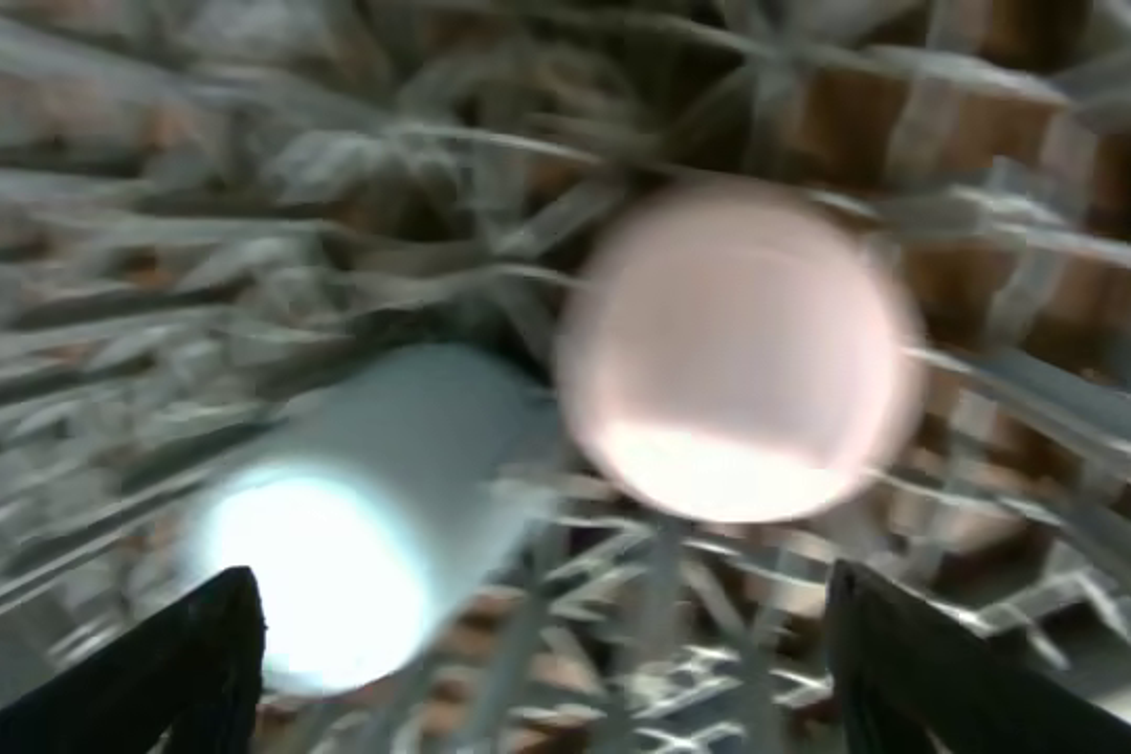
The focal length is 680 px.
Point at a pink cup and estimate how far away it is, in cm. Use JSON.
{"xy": [738, 344], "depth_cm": 11.3}
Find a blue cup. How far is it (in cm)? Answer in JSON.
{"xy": [359, 533], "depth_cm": 13.8}
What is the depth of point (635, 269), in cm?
11.7
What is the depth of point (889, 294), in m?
0.113
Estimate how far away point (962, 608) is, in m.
0.213
